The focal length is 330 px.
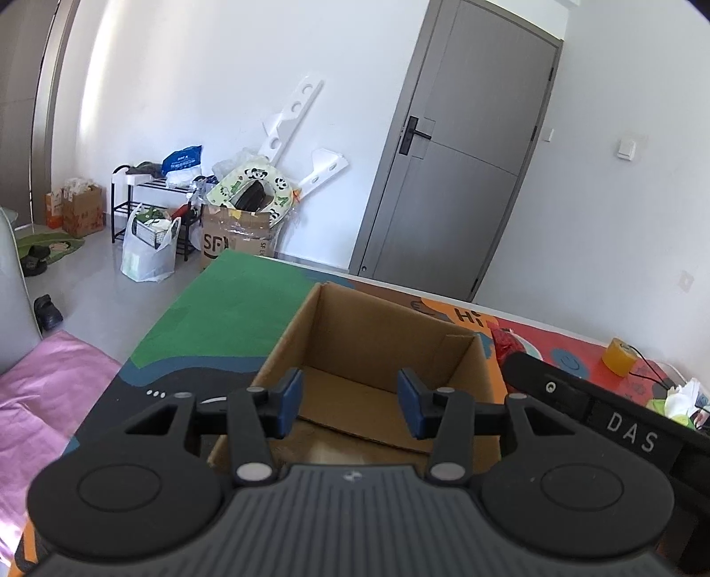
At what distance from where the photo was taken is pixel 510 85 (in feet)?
4.90

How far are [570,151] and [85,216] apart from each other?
299.6 centimetres

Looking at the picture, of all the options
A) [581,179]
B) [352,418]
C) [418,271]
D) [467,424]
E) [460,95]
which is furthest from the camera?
[418,271]

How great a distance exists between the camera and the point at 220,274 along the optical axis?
0.46m

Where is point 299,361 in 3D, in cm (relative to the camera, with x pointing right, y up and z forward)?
(-4.8, -5.9, 29.9)

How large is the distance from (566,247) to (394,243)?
103.1cm

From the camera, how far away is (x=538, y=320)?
4.627 feet

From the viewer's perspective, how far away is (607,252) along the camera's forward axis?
1016 millimetres

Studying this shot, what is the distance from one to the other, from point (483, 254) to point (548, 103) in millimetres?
1107

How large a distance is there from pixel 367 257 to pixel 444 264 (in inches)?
19.78

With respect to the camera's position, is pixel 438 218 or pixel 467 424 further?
pixel 438 218

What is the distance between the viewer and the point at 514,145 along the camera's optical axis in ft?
5.50

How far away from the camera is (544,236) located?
1472 mm

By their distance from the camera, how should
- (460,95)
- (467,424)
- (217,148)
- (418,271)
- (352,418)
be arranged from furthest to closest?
(418,271) > (217,148) > (460,95) > (352,418) > (467,424)

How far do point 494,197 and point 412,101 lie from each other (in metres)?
0.76

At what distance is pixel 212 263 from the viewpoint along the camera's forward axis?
477 millimetres

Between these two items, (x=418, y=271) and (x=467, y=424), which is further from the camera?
(x=418, y=271)

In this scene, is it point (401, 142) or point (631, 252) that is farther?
point (401, 142)

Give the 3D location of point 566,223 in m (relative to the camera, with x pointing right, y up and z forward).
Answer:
(1.021, 0.351, 1.309)

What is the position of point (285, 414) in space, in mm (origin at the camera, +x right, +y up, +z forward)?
(-22, -40, 105)

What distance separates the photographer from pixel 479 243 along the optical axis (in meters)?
1.99

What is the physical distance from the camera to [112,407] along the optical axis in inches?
8.63

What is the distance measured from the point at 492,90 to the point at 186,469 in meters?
2.10
